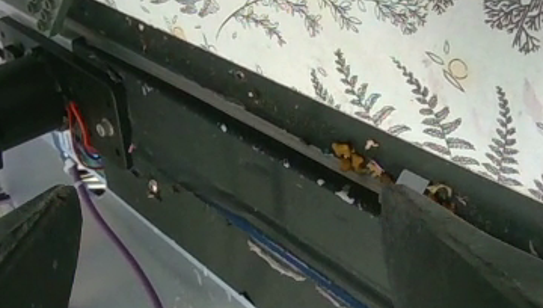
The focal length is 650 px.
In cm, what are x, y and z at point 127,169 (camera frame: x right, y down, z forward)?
(-10.6, 1.1, 47.2)

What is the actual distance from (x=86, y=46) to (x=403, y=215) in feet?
1.221

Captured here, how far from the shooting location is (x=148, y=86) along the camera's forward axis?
40.4 centimetres

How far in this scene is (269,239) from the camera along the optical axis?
0.368 meters

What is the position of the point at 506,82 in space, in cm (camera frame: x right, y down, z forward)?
(7.7, -2.4, 21.9)

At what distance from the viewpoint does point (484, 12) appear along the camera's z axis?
21.3 centimetres

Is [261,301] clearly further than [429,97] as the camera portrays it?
Yes

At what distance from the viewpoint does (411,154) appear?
0.286 meters

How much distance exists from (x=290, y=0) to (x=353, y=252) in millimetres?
123

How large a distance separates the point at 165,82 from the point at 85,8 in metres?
0.093

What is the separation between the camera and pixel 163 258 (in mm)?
494

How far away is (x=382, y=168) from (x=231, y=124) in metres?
0.094

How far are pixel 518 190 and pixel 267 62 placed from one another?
12.7 centimetres

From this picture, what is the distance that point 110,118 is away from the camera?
449 mm

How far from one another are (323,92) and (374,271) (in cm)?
8.8

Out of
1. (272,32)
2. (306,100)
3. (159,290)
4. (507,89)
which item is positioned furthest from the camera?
(159,290)

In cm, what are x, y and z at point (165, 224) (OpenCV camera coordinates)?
(-7.6, 4.9, 46.1)

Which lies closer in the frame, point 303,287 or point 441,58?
point 441,58

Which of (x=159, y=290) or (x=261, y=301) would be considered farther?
(x=159, y=290)

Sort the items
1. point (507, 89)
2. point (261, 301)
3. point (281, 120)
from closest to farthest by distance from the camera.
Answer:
point (507, 89)
point (281, 120)
point (261, 301)

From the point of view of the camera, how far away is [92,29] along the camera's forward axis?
445 mm

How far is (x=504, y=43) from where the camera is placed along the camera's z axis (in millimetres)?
213

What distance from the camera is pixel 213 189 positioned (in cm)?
39.6
